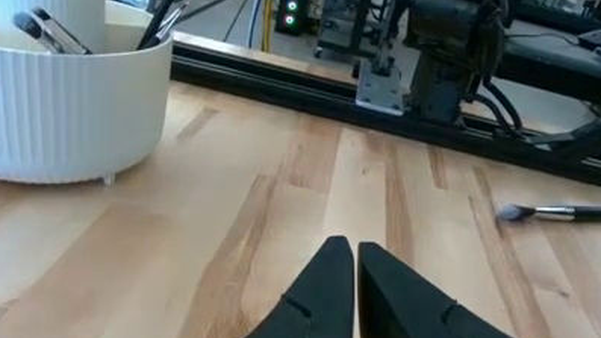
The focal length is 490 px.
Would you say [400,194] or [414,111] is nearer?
[400,194]

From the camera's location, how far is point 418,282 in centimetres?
8.2

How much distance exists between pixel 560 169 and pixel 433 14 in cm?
20.4

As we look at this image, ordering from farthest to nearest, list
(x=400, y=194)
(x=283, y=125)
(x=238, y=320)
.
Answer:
(x=283, y=125) > (x=400, y=194) > (x=238, y=320)

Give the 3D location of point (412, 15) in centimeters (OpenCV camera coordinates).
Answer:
(10.8, -14.7, 46.9)

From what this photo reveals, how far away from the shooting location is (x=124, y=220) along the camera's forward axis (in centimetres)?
29.2

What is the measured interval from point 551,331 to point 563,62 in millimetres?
598

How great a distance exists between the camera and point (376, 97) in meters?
0.517

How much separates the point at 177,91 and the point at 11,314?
0.299 metres

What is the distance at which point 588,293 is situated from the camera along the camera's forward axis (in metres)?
0.321

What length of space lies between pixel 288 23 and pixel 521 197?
325.5cm

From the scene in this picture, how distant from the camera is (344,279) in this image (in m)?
0.084

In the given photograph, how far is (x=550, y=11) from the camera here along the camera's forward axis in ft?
3.283

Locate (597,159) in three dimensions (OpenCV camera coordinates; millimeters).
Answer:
(308, -9, 497)

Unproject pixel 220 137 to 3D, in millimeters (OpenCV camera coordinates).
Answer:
(-67, -27, 414)

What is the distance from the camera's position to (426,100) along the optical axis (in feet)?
1.611

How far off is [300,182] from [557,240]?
8.17 inches

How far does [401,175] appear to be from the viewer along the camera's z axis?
422 mm

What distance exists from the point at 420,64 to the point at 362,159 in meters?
0.134

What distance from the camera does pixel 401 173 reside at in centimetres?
42.5

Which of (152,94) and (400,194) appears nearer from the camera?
(152,94)

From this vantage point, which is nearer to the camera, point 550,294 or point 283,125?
point 550,294

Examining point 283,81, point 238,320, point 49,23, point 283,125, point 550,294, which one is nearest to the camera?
point 238,320
